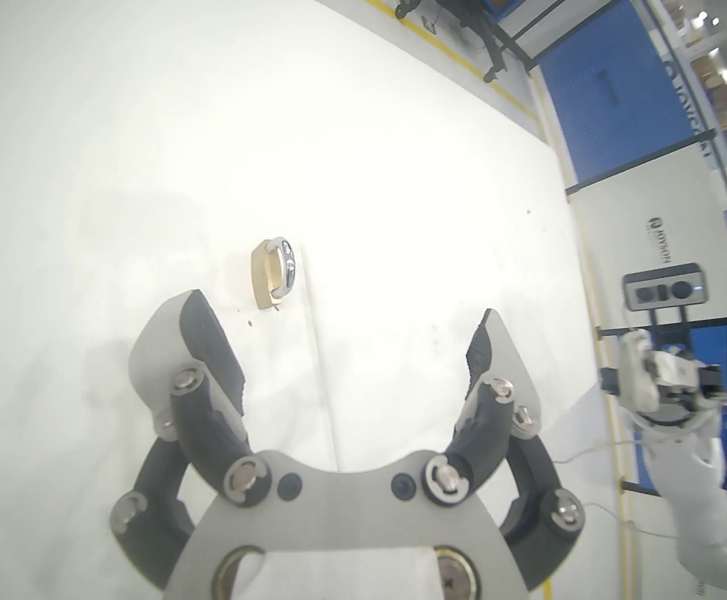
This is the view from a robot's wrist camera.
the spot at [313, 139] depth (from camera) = 259 millimeters
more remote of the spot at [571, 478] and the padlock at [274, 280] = the spot at [571, 478]
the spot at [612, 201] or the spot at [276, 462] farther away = the spot at [612, 201]
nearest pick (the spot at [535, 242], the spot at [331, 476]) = the spot at [331, 476]
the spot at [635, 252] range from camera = 2174 millimeters
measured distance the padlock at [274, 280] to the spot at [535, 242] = 531 millimeters
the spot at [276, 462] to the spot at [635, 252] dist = 3262 millimeters
